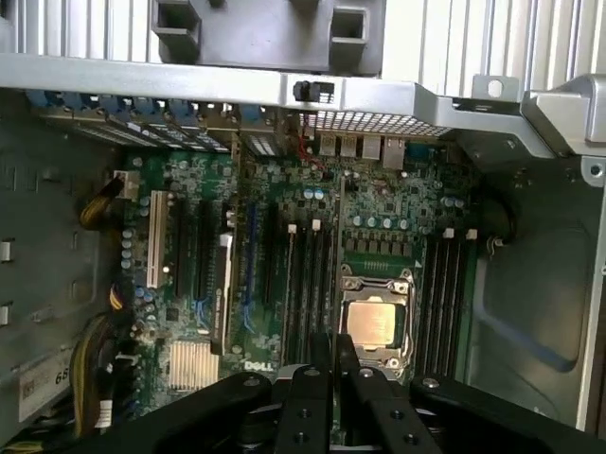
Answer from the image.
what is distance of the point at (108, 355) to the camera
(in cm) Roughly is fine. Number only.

34

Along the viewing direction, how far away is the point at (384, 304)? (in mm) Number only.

334

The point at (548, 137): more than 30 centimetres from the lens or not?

No.

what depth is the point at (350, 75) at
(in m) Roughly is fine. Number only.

0.35

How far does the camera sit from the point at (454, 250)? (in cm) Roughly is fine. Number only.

34

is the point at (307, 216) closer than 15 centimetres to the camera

No.

